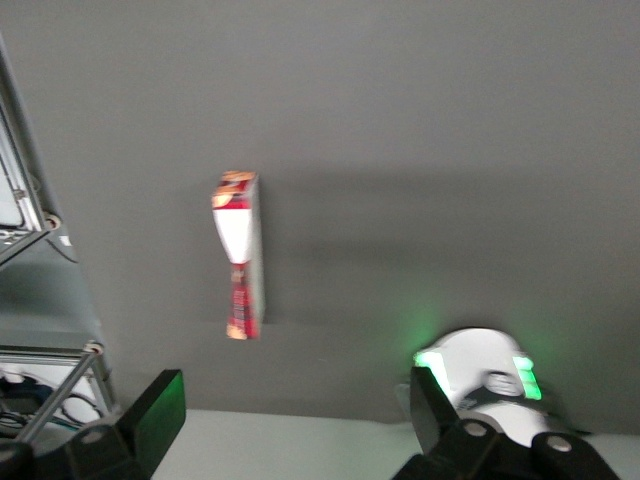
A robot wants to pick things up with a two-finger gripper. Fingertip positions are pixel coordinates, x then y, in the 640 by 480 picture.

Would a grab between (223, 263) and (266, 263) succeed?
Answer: Yes

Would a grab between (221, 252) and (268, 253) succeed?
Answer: Yes

